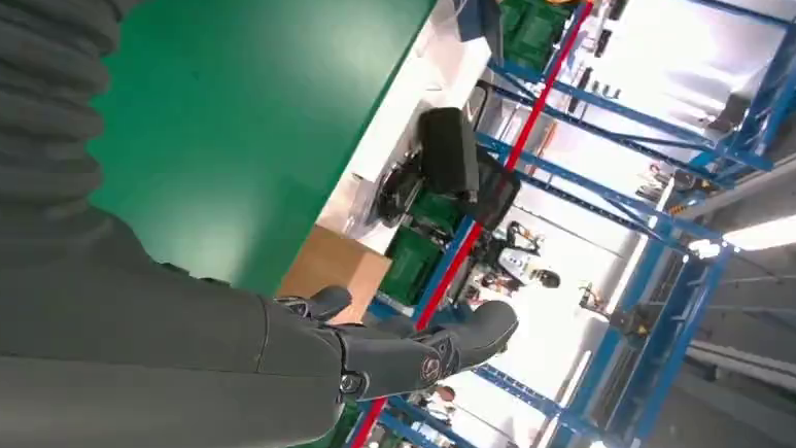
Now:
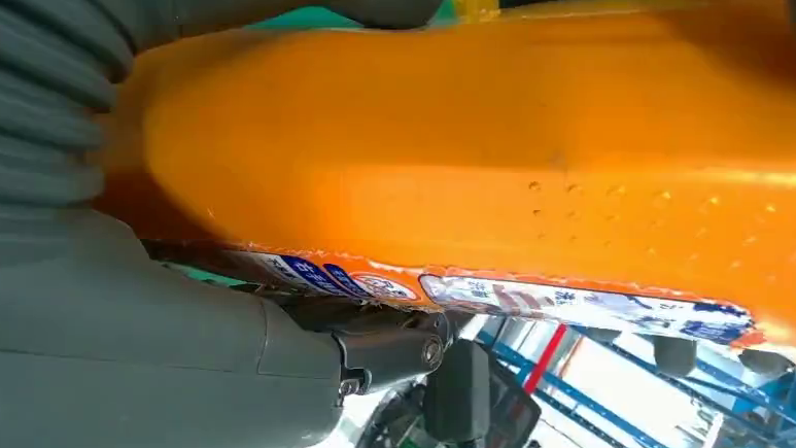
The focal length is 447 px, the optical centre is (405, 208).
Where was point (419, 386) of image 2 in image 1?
[416, 156]
